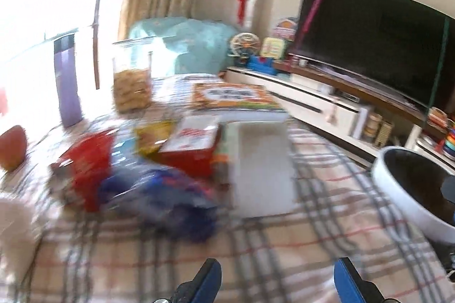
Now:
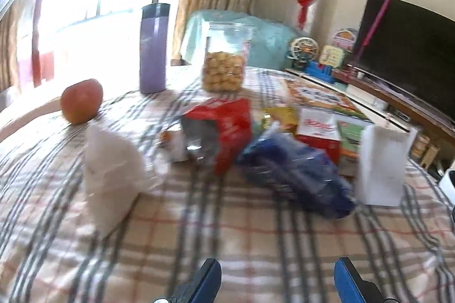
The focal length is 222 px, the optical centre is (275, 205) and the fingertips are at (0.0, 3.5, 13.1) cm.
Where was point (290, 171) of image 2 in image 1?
[134, 201]
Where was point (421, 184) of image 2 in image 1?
[338, 175]
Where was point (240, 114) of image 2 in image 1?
[96, 149]
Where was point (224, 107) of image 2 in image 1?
[83, 145]
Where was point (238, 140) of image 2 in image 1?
[93, 177]
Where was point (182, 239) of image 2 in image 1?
[66, 280]
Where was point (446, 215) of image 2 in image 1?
[372, 209]
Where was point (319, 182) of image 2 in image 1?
[160, 208]
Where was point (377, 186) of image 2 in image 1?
[251, 195]
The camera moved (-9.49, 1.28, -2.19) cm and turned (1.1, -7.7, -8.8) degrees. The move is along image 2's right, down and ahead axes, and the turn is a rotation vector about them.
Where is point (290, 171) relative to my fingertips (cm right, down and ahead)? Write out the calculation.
Same point in image 1: (134, 201)
Lens distortion: too large to triangulate
Depth ≈ 17.2 cm
Right of the camera = (x - centre x) · depth / focal length = (290 - 275) · 17.2 / 222 = 1.2 cm
Down from the camera = (y - centre y) · depth / focal length = (171 - 205) · 17.2 / 222 = -2.6 cm
From the fingertips = (right, down, depth) - fingertips = (1.2, -2.6, 17.2) - (0.0, 3.5, 13.1) = (1.2, -6.1, 4.1) cm
If I closed now, would that point be between the fingertips? no
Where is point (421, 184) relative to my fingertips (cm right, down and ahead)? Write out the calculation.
Same point in image 1: (338, 175)
Lens distortion: too large to triangulate
Depth ≈ 26.9 cm
Right of the camera ≈ 21.1 cm
Down from the camera ≈ -2.9 cm
From the fingertips = (right, down, depth) - fingertips = (21.1, -2.9, 26.9) - (0.0, 3.5, 13.1) = (21.1, -6.4, 13.8) cm
If I closed now, would that point be between the fingertips? no
